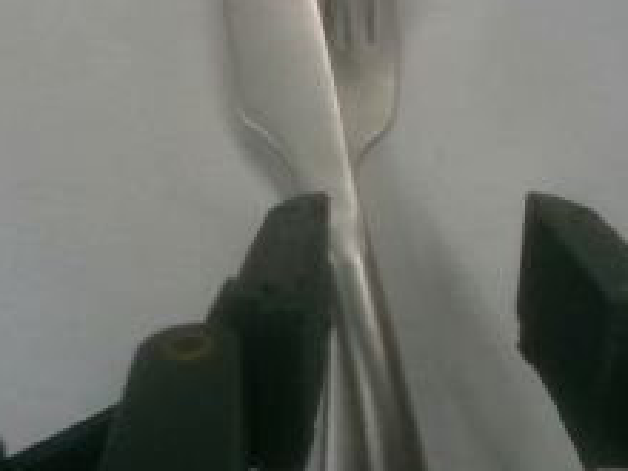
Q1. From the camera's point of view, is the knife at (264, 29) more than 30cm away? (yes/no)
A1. No

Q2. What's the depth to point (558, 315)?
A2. Roughly 8.1cm

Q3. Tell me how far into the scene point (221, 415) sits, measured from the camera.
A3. Roughly 5.8cm

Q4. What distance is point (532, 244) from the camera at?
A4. Roughly 8.9cm

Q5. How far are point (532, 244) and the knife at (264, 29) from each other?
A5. Roughly 7.4cm

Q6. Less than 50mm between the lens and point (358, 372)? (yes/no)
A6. No

